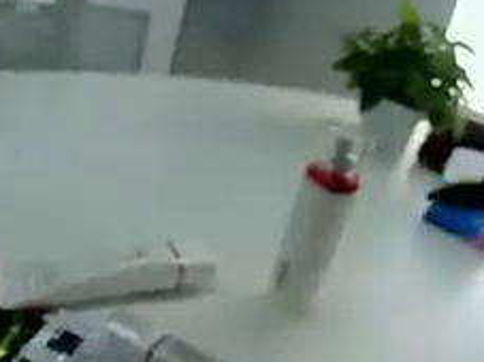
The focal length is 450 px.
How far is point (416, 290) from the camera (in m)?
0.484
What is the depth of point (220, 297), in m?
0.397
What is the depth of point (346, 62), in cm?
101.2
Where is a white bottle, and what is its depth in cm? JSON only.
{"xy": [329, 186], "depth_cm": 34.0}
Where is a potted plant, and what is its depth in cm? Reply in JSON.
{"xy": [406, 73], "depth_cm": 90.7}
